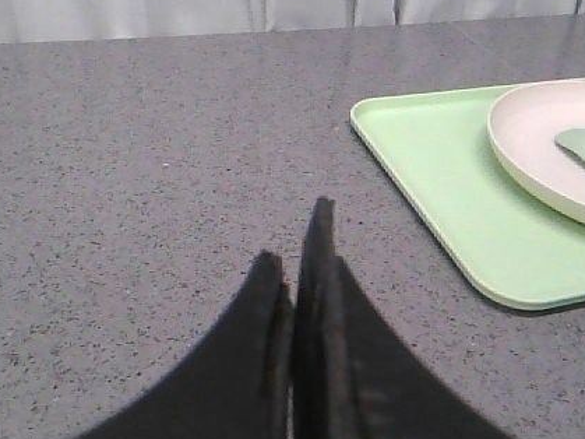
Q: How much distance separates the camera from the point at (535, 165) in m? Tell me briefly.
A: The point at (535, 165) sits about 0.54 meters away.
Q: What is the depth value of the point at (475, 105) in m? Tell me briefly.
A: I'd say 0.63 meters.
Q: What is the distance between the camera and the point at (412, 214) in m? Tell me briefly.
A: Close to 0.49 meters.
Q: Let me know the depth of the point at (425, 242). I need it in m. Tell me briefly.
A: That's 0.47 meters.
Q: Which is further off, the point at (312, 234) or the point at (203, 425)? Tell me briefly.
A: My answer is the point at (312, 234).
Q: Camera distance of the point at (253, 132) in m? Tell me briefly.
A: Roughly 0.58 meters.
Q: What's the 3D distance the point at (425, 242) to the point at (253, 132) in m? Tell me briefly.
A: Straight line: 0.19 meters.
